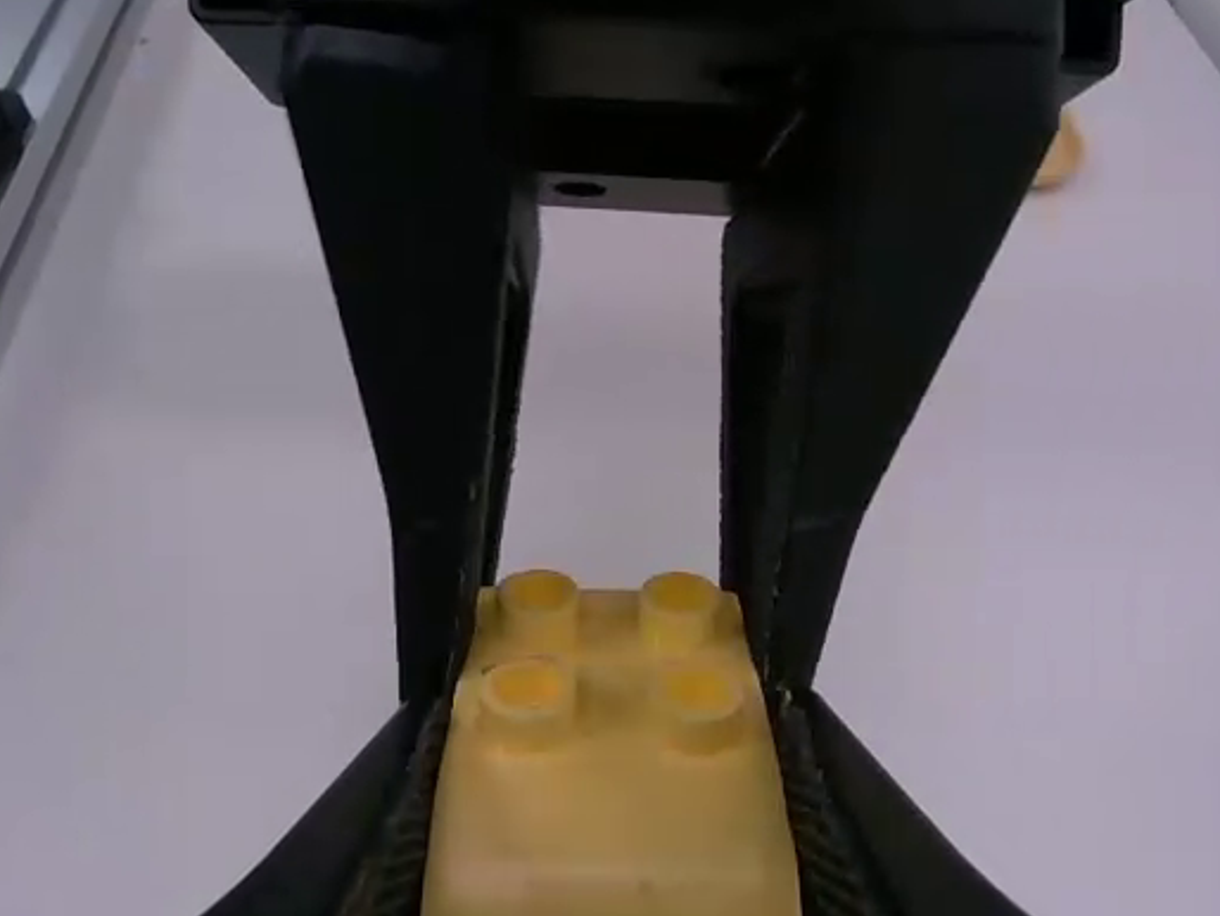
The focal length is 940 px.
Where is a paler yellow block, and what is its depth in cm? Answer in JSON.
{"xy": [608, 824], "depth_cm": 8.0}
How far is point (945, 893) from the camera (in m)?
0.057
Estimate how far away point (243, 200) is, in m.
0.452
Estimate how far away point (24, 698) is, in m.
0.306
